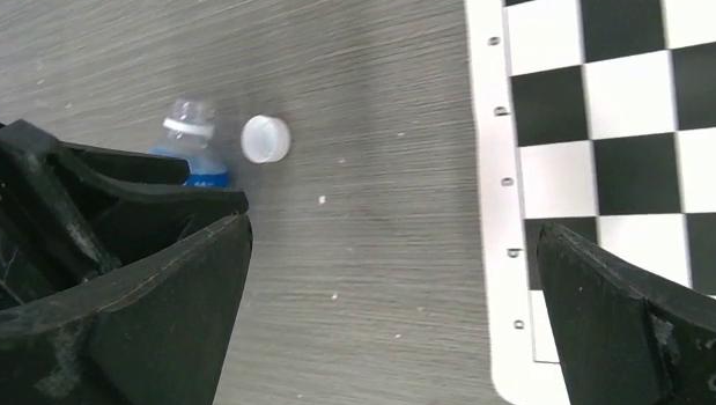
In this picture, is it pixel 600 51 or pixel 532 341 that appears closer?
pixel 600 51

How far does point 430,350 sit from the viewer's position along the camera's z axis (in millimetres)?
291

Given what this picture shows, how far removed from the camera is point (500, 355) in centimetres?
26.6

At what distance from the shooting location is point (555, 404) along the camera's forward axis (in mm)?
252

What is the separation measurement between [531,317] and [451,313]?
0.150 feet

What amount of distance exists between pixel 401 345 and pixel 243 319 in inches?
5.13

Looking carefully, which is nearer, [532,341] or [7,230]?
[7,230]

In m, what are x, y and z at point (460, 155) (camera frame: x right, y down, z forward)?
(0.057, -0.026, 0.273)

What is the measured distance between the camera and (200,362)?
0.400 feet

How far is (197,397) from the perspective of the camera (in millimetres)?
121

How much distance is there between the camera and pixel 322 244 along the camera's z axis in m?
0.330

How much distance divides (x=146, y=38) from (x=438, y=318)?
1.067 ft

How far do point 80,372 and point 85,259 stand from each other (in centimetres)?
13.1

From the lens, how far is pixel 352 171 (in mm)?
313

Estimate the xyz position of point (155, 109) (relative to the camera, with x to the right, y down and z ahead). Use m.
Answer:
(-0.163, -0.076, 0.416)

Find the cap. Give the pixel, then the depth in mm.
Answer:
(265, 139), 333 mm

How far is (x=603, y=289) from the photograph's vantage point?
98 mm

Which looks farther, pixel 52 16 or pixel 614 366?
pixel 52 16
